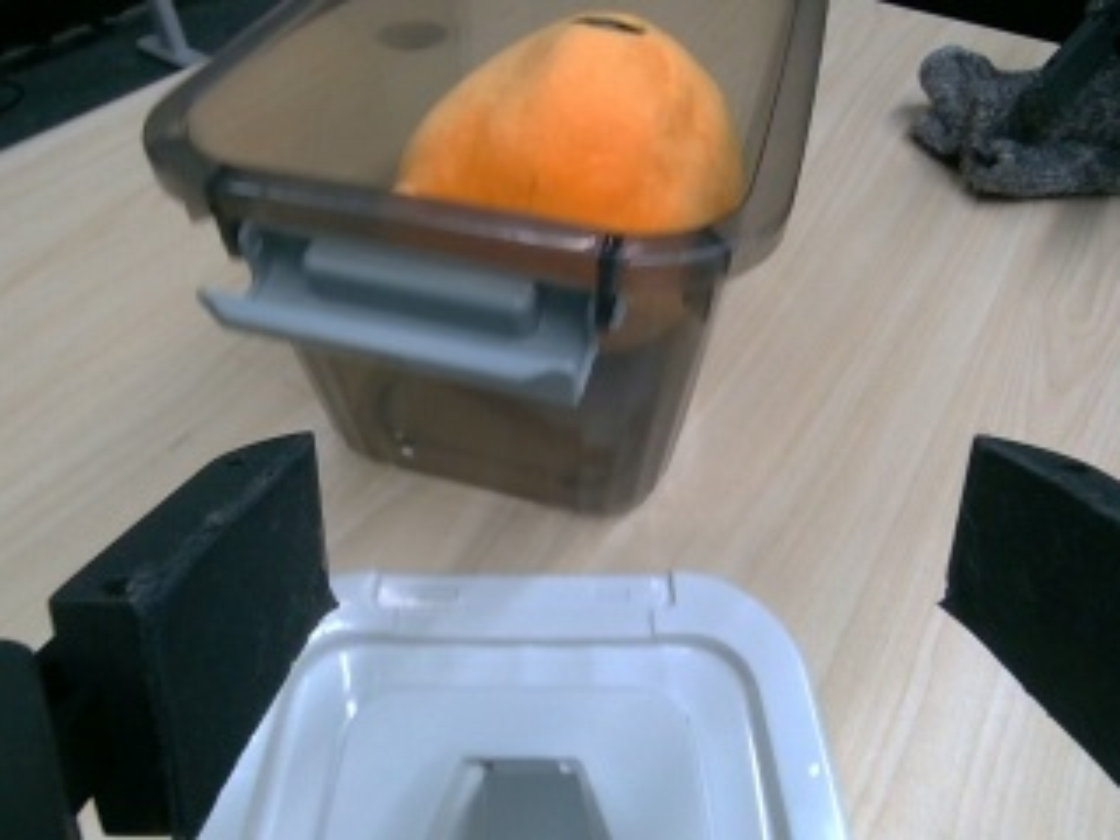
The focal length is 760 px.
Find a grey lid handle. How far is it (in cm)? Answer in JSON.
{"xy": [484, 327], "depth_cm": 17.9}
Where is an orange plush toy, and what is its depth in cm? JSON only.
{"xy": [579, 134], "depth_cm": 24.3}
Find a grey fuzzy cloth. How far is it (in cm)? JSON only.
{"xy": [1114, 148], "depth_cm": 39.9}
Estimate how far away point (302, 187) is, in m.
0.173
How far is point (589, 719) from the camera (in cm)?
22.3
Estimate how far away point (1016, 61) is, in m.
0.510
